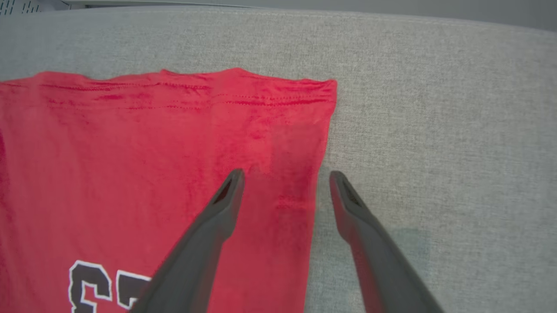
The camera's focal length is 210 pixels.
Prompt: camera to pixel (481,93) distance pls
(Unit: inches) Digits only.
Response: 5.7

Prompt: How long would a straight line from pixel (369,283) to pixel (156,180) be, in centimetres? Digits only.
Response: 15.8

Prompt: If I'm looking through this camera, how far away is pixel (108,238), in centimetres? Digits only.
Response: 16.2

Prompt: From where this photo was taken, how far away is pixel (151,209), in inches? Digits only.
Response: 6.4

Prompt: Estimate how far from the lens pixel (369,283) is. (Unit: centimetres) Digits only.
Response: 6.6

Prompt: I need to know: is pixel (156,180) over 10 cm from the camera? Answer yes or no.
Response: Yes.

